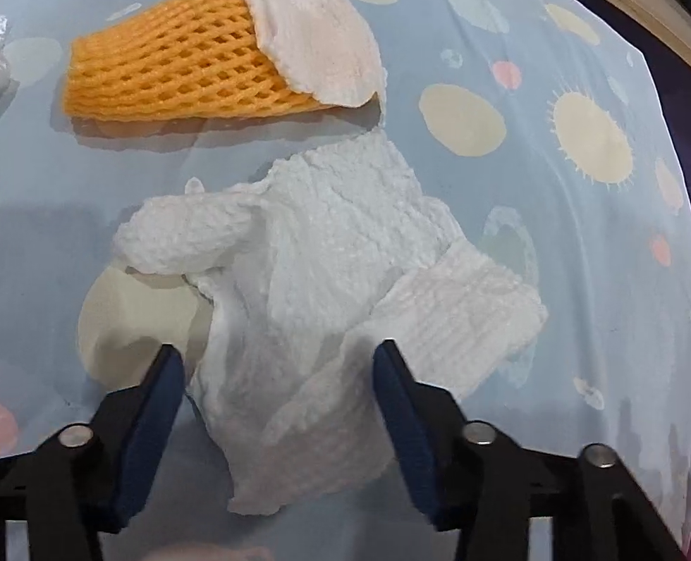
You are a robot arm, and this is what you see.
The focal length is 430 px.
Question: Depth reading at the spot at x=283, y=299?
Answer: Roughly 13.3cm

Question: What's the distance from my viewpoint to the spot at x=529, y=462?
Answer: Roughly 7.4cm

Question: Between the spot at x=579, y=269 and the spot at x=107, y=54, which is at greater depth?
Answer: The spot at x=579, y=269

